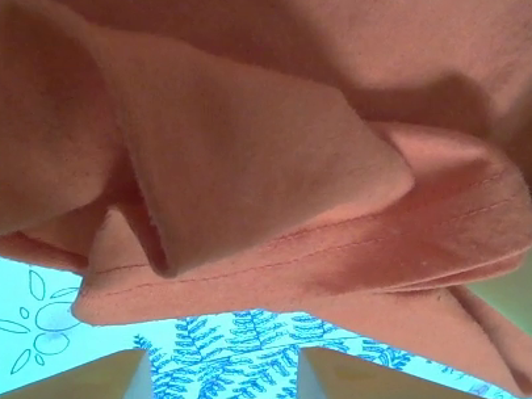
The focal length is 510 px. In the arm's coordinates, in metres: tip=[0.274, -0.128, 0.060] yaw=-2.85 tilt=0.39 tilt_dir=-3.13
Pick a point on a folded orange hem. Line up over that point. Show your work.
Folded orange hem: at (290, 263)
Going straight down, the gripper lands at: (156, 229)
Gap right in the image: about 0.031 m
Gap up in the image: about -0.010 m
Image right, in the arm's axes = (cos(yaw), sin(yaw)) = (cos(-2.85), sin(-2.85)) = (-0.958, -0.287)
Image up, in the arm's axes = (-sin(yaw), cos(yaw)) = (0.287, -0.958)
Move = gap right * image right + gap up * image up = 0.031 * (-0.958, -0.287) + (-0.010) * (0.287, -0.958) = (-0.033, 0.001) m
New position = tip + move = (0.274, -0.128) + (-0.033, 0.001) = (0.241, -0.127) m
Distance to move = sqrt((-0.033)^2 + 0.001^2) = 0.033 m
Lined up before the move (within 0.02 m)? 0.033 >= 0.02, so no
